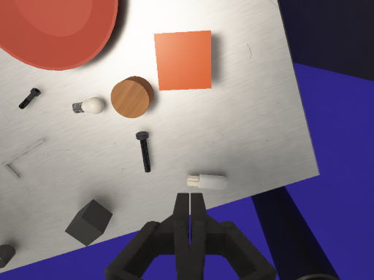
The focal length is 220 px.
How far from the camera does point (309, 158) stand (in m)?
0.280

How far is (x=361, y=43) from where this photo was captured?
46.5 cm

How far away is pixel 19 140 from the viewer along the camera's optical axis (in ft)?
0.941

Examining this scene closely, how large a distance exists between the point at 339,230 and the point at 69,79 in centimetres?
148.5

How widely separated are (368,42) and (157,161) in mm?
479

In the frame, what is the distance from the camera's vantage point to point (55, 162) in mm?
298

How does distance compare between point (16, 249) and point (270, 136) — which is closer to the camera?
point (270, 136)

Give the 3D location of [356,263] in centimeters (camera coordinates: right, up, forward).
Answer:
(100.1, -73.0, 132.6)

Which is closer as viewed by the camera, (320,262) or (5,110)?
(5,110)

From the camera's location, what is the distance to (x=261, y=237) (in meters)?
1.276

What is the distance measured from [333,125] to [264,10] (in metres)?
0.961

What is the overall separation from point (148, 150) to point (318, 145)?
98.7 cm

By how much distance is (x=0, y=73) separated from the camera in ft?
0.830

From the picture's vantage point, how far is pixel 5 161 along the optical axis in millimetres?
297

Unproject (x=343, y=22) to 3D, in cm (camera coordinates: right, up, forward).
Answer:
(34.5, 25.9, 49.5)

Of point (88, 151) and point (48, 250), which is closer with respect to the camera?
point (88, 151)

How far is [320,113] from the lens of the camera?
96.9 centimetres
